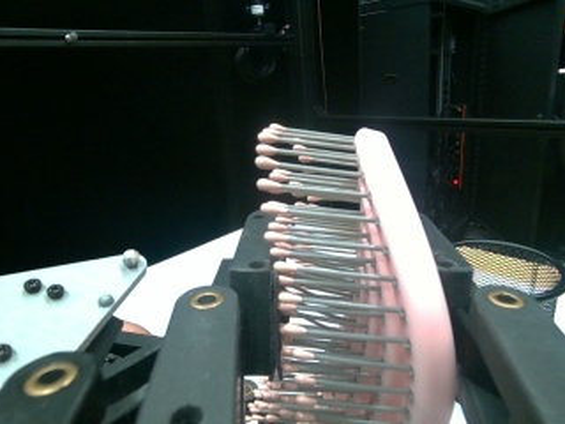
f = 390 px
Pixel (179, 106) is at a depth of 1267 millimetres.
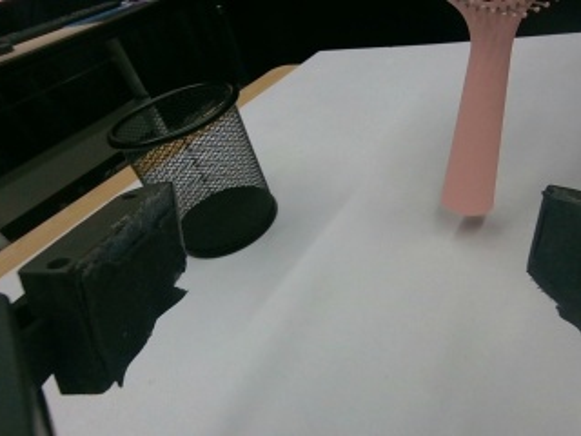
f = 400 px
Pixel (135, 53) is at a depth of 1736 millimetres.
